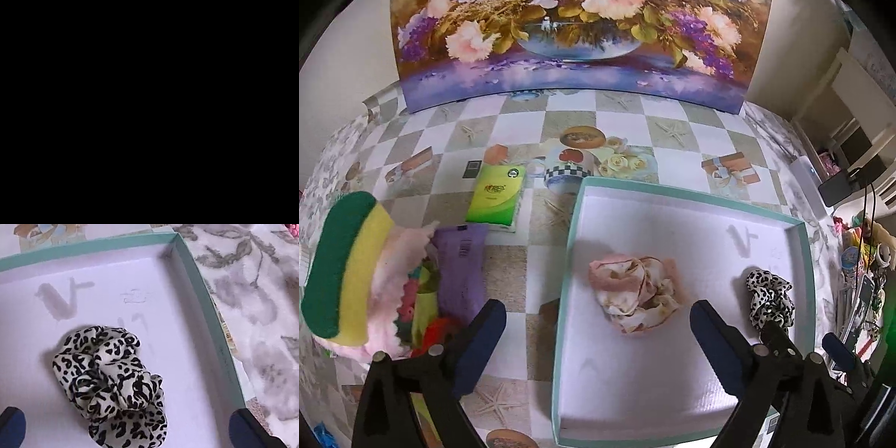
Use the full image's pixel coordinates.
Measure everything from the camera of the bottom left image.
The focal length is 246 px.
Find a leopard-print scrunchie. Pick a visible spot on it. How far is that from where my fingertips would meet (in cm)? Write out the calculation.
Where the fingertips would meet: pixel (126, 404), depth ≈ 12.9 cm
Leopard-print scrunchie: pixel (113, 391), depth ≈ 13.7 cm
Forward = object depth − fingertip depth = 13.7 − 12.9 = 0.8 cm
Right of the fingertips ≈ -0.8 cm
Down from the fingertips ≈ -0.5 cm
Total distance = √(forward² + right² + down²) = √(0.8² + (-0.8)² + (-0.5)²) = 1.2 cm
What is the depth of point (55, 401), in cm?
16.7
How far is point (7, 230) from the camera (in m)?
0.224
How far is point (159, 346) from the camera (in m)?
0.186
